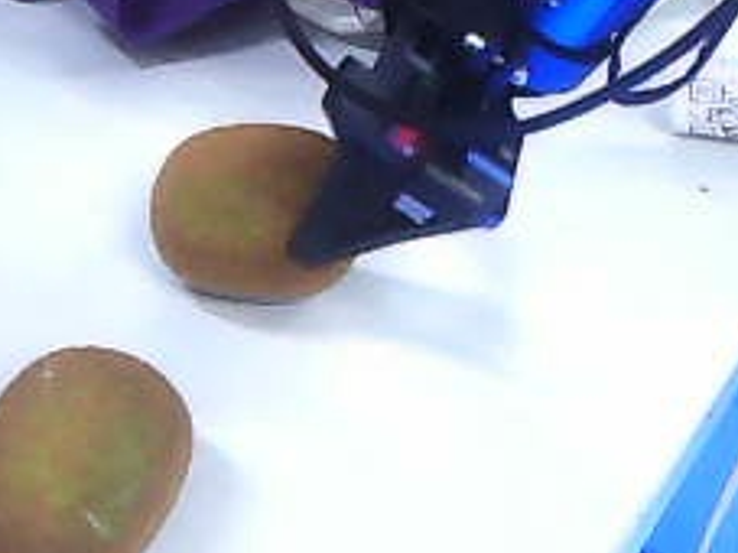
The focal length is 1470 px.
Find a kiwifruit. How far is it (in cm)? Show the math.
Location: (235, 187)
Opposite edges: (234, 128), (258, 299)
Size in the image = √((258 − 234)² + (299 − 128)²) = 173 px
Real size ≈ 5.7 cm
Distance = focal length × real size / size in the image = 1470 × 5.7 / 173 = 48.4 cm
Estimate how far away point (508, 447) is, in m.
0.456
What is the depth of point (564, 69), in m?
0.421
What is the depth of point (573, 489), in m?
0.446
